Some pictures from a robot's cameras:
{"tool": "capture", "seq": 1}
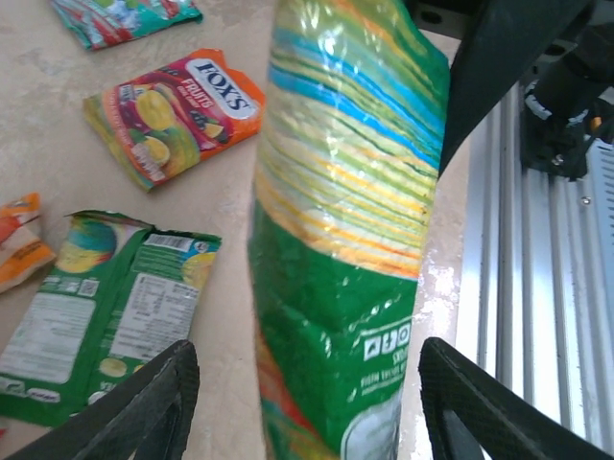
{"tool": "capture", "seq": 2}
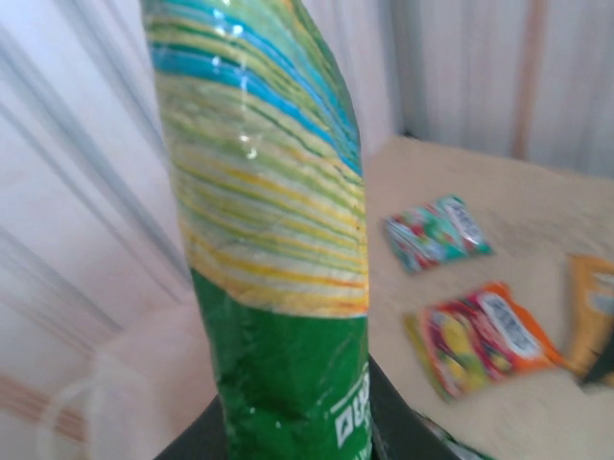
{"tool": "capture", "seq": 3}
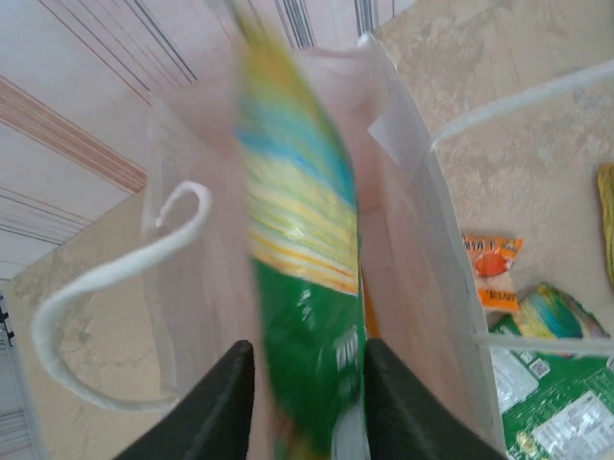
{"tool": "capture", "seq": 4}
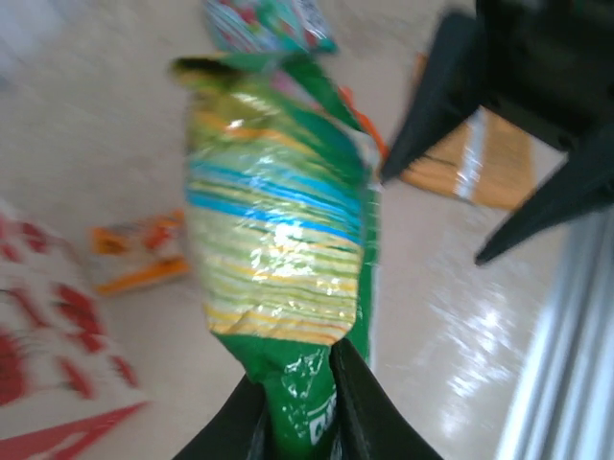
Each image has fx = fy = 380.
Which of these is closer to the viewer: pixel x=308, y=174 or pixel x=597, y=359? Closer: pixel x=308, y=174
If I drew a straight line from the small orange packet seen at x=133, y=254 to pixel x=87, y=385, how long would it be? About 0.160 m apart.
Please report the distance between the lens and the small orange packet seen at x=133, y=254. Maybe 0.388 m.
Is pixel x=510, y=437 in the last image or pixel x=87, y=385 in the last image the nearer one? I'd say pixel x=87, y=385 in the last image.
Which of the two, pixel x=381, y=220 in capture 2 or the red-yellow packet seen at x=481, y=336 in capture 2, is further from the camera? Pixel x=381, y=220 in capture 2, I'd say.
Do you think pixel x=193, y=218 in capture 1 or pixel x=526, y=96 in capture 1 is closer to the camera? Pixel x=193, y=218 in capture 1, I think.
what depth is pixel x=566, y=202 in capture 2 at About 0.645 m from the camera.
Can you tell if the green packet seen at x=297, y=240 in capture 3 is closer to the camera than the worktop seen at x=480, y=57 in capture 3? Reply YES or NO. YES.
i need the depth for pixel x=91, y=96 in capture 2 Looks like 0.437 m.
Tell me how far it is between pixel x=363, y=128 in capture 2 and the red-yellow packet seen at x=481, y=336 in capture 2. ~0.509 m
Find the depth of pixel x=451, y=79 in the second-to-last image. Around 0.437 m.
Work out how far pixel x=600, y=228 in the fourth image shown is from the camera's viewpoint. The depth is 0.434 m.
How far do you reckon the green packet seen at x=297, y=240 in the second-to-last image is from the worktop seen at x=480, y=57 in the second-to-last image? roughly 0.450 m
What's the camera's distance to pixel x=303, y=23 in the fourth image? Pixel x=303, y=23 in the fourth image sits about 0.482 m away.
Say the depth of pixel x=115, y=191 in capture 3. Approximately 0.472 m.
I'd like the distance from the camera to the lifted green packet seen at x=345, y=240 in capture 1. I'd say 0.068 m.
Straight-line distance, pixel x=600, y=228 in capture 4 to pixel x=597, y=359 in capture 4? Looks like 0.152 m.
